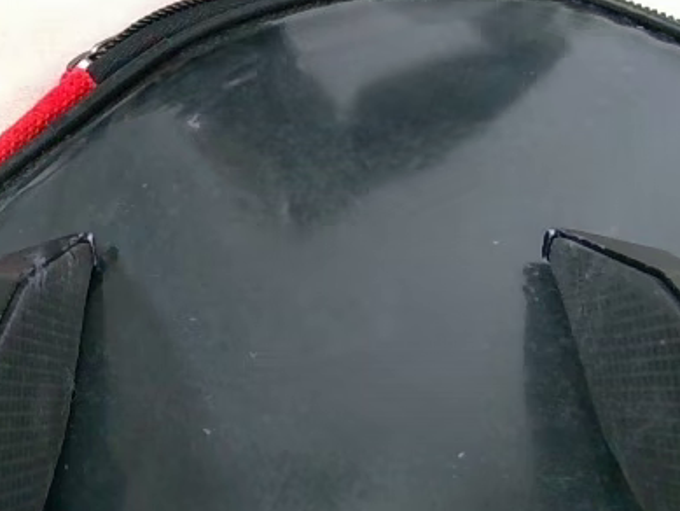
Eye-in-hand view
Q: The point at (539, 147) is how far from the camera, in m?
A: 0.124 meters, roughly.
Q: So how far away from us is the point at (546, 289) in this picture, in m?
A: About 0.108 meters.
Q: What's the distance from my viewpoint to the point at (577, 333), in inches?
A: The point at (577, 333) sits about 3.9 inches away.
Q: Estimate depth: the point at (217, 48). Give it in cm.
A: 12.0 centimeters.
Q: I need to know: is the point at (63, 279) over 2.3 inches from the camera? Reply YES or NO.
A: YES.
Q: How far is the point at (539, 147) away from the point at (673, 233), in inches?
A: Looks like 1.1 inches.
